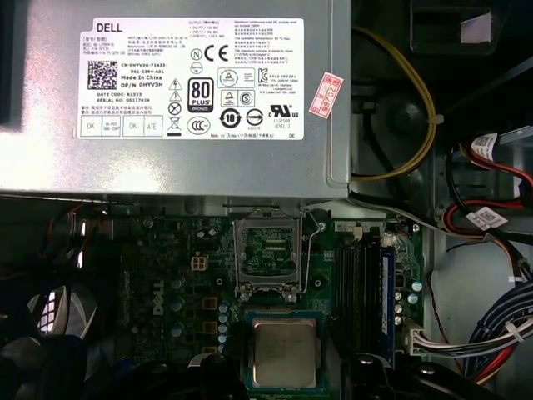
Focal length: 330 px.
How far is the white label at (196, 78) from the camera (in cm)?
11.3
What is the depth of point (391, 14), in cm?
15.1
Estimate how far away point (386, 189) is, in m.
0.265
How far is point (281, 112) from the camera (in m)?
0.113
